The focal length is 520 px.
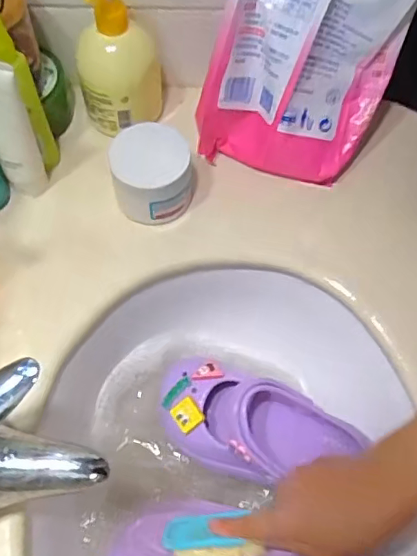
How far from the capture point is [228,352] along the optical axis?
60.0 cm

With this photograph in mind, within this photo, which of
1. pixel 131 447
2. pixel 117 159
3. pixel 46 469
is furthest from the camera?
pixel 131 447

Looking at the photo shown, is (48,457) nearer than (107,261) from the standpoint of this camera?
Yes

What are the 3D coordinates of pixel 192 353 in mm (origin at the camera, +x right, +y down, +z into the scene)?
(-18, 87, 596)

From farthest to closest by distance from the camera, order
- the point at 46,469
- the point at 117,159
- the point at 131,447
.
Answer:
the point at 131,447 → the point at 117,159 → the point at 46,469

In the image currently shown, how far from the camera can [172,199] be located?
51.1 centimetres

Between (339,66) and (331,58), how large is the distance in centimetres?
1.2

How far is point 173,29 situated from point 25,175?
220mm

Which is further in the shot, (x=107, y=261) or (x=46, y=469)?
(x=107, y=261)

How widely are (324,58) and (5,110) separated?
0.297 m

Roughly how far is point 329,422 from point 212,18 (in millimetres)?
426

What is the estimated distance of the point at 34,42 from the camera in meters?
0.511

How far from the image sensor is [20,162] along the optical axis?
1.640 feet

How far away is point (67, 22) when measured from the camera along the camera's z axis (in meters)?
0.543

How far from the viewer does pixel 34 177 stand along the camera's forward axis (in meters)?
0.531

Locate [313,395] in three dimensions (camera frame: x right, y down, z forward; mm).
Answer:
(121, 136, 601)

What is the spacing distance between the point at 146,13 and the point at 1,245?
0.279 meters

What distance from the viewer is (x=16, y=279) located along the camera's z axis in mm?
503

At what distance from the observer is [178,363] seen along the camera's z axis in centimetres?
58.1

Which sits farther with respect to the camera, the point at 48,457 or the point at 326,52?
the point at 326,52

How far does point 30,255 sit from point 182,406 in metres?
0.215

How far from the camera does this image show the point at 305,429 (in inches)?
20.42

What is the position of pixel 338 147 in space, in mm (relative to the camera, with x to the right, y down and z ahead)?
(134, -134, 551)
